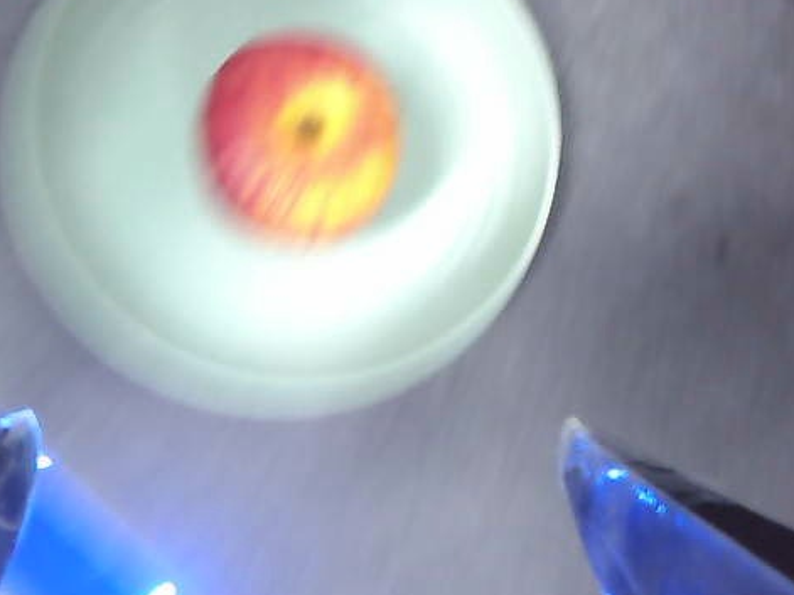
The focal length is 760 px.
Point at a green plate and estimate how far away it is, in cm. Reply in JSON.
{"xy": [230, 321], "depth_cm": 30.2}
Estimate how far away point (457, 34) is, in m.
0.302
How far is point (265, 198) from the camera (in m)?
0.248
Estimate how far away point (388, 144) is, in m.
0.242
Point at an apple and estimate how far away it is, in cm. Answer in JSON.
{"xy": [300, 127], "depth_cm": 24.1}
